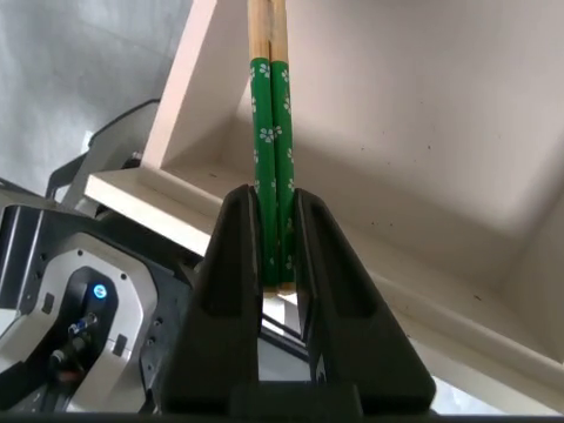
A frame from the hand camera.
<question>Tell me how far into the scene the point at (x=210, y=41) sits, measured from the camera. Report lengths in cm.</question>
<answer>29.0 centimeters</answer>
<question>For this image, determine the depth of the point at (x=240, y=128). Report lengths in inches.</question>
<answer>16.8 inches</answer>
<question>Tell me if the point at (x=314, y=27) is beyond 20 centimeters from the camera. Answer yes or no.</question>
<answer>Yes</answer>
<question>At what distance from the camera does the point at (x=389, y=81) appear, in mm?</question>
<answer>410 millimeters</answer>
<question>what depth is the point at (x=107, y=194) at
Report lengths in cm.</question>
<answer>27.7 centimeters</answer>
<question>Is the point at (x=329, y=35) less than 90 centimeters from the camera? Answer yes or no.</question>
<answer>Yes</answer>
